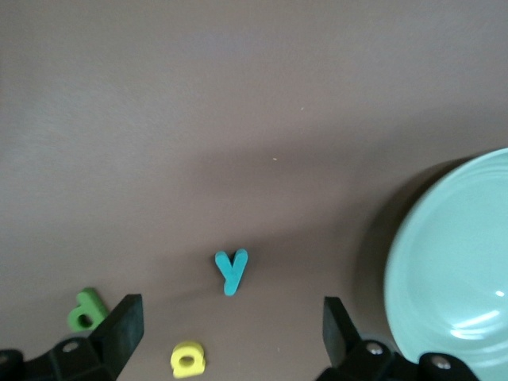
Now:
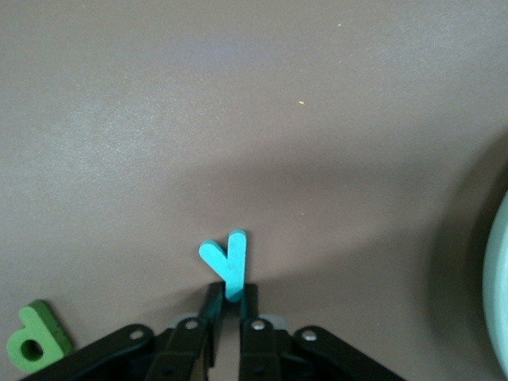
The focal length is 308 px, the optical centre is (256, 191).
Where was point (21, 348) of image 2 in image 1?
[77, 320]
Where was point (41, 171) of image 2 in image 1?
[93, 198]
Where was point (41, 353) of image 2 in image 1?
[91, 323]
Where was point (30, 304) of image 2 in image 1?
[84, 290]
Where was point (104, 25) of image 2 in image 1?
[142, 99]
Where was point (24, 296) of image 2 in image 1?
[77, 284]
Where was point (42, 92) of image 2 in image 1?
[96, 144]
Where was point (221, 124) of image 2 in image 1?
[222, 171]
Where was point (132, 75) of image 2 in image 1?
[161, 135]
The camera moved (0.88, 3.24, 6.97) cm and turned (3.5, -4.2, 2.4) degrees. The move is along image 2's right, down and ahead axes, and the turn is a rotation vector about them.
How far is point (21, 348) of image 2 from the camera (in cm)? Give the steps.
In image 1: (77, 320)
Lens distortion: small
Without the rotation = (77, 320) rotated by (-3.5, 4.2, -2.4) degrees = (107, 344)
Disparity in x = 107 - 21 = 86 px
Pixels from centre = 107 - 256 = -149 px
Depth = (focal length * move right - pixels from centre * move ahead) / disparity = (308 * 0.88 - (-149) * 6.97) / 86 = (271.04 - (-1038.53)) / 86 = 1309.57 / 86 = 15.2 cm
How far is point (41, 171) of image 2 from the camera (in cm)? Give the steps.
In image 1: (93, 198)
Lens distortion: small
Without the rotation = (93, 198) rotated by (-3.5, 4.2, -2.4) degrees = (121, 222)
Disparity in x = 121 - 41 = 80 px
Pixels from centre = 121 - 256 = -135 px
Depth = (focal length * move right - pixels from centre * move ahead) / disparity = (308 * 0.88 - (-135) * 6.97) / 80 = (271.04 - (-940.95)) / 80 = 1211.99 / 80 = 15.1 cm
